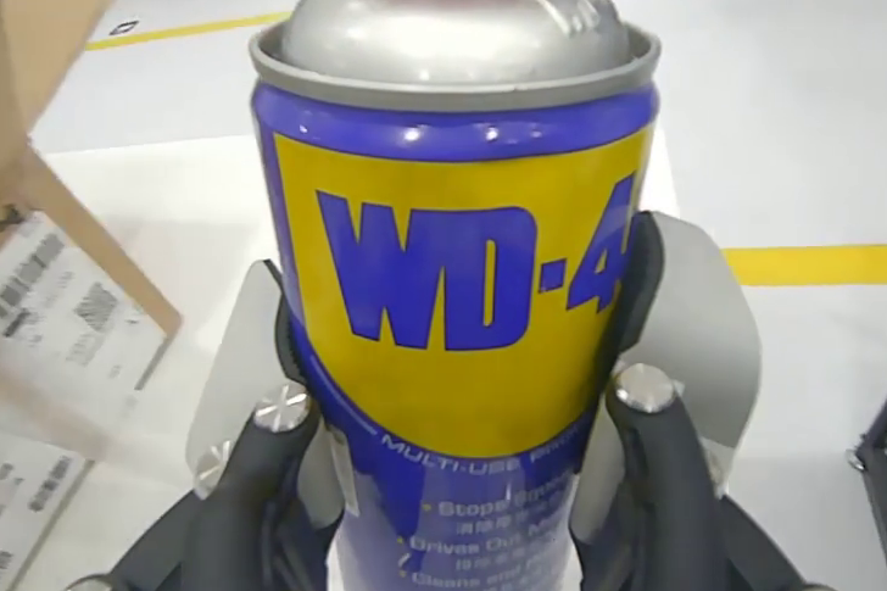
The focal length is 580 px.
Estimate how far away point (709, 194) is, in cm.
132.9
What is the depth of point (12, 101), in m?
0.26
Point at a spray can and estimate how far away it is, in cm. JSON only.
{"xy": [453, 109], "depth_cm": 7.0}
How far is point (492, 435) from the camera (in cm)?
9.2
